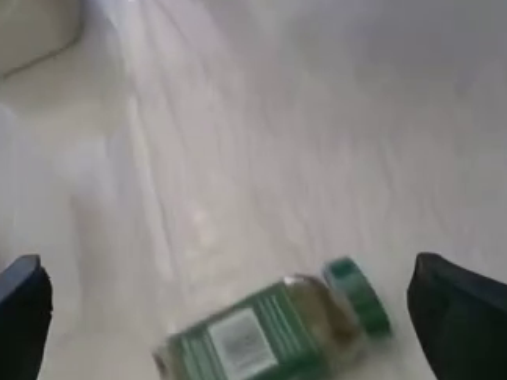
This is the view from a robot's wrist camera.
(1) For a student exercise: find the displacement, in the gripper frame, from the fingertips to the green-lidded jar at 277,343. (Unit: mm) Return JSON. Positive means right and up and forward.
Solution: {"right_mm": 32, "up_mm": -84, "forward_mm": 94}
